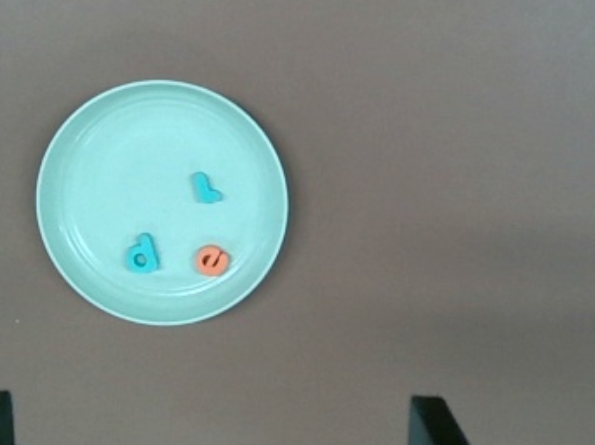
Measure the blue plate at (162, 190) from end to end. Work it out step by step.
Physical span ~ 19.9 cm
Edges: (37, 202), (287, 202)
Span in the image = 287 - 37 = 250 px
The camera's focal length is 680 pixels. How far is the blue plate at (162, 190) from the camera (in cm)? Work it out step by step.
Depth = focal length * physical span / span in the image = 680 * 19.9 / 250 = 54.1 cm
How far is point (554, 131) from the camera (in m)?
0.542
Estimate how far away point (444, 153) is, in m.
0.546
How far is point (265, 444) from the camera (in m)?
0.589
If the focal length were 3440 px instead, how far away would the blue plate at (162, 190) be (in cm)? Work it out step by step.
Depth = focal length * physical span / span in the image = 3440 * 19.9 / 250 = 273.8 cm
